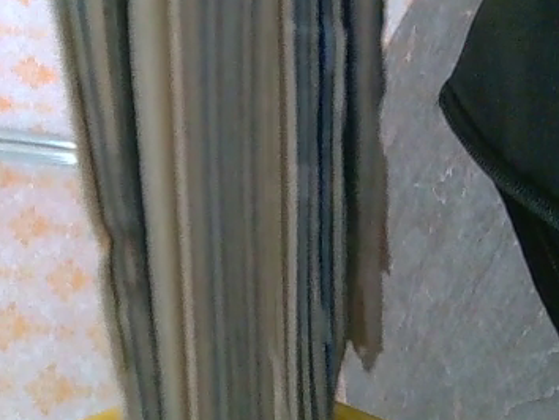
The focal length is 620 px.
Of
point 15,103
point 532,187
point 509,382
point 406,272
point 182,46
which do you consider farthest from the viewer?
point 15,103

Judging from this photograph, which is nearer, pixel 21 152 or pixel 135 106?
pixel 135 106

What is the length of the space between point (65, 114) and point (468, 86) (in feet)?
2.223

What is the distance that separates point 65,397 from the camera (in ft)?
2.430

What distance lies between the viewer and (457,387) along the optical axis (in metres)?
0.498

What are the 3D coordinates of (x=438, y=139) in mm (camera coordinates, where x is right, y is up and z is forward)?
(144, 64, 568)

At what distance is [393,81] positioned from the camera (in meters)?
0.680

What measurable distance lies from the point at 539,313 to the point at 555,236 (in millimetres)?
178

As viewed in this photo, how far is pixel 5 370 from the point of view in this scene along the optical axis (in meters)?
0.737

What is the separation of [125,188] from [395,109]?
0.641 metres

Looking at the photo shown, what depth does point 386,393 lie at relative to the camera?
625mm

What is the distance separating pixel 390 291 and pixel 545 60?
423 millimetres

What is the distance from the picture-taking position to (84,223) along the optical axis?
847mm

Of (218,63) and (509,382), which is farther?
(509,382)

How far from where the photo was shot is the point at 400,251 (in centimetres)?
62.1

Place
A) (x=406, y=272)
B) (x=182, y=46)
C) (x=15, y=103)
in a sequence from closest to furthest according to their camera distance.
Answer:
(x=182, y=46), (x=406, y=272), (x=15, y=103)

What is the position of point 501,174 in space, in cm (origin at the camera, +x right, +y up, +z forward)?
(9.1, 1.5, 26.0)

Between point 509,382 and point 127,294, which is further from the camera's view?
point 509,382

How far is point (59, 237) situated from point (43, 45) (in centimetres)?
26.3

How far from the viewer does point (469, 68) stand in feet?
0.879

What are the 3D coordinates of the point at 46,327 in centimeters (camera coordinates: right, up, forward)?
(-29.6, -14.9, 77.2)

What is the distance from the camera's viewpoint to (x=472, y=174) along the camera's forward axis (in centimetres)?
50.5

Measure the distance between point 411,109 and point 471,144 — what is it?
0.370 m
